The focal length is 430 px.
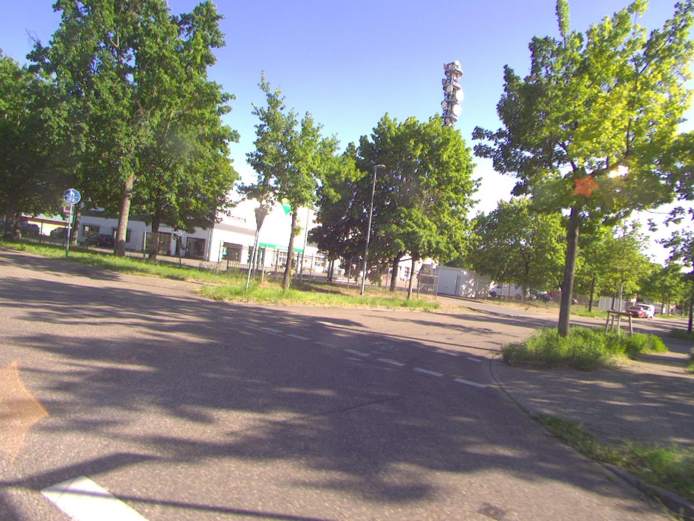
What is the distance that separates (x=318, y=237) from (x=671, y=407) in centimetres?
2238

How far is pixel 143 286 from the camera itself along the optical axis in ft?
48.1

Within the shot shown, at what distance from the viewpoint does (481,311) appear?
26.2 meters

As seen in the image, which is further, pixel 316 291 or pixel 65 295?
pixel 316 291

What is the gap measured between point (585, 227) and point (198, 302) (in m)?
11.6

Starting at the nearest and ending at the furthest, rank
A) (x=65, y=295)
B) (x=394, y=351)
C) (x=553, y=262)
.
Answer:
(x=394, y=351) → (x=65, y=295) → (x=553, y=262)

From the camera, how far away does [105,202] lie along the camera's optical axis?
2702 centimetres

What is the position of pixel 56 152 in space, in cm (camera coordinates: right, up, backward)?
(-1409, 504, -2164)

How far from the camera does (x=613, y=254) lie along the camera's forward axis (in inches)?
571

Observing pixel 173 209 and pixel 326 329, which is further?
pixel 173 209

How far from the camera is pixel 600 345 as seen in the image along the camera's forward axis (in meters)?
10.4

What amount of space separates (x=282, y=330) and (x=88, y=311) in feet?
12.5

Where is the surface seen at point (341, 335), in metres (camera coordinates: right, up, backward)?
(-0.12, -1.65, -9.68)

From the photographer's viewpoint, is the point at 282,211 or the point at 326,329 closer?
the point at 326,329

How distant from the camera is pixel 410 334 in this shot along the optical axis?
11.5 m

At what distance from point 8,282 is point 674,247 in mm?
33337

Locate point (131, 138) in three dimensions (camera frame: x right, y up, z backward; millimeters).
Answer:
(-9217, 5026, -18934)

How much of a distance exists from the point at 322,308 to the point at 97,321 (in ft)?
29.4

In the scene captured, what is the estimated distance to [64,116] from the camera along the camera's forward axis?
17.4 m

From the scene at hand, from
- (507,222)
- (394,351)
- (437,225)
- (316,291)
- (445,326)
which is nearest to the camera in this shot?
(394,351)

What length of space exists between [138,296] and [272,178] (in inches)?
250

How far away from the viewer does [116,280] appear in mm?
15291

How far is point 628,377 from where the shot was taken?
7.91 meters
